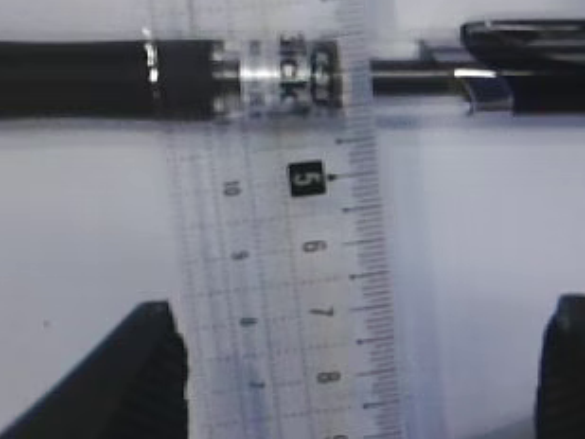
1. Tell me the distance from the camera to the black pen at pixel (324, 69). Give it in centimetres.
12.7 cm.
2. which is nearer, the spot at (59, 294) or the spot at (129, 381)
The spot at (129, 381).
3. Let me know the depth of the spot at (105, 188). Give it in centimetres.
14.2 cm.
4. Quick one: depth of the spot at (31, 16) in centimetres?
13.5 cm.
5. Tell me if the spot at (512, 67) is beyond 30 cm from the camera. Reply YES or NO.
NO.
6. Next, the distance between the spot at (31, 16) and the black pen at pixel (324, 69). Give it in centimetres.
4.3 cm.
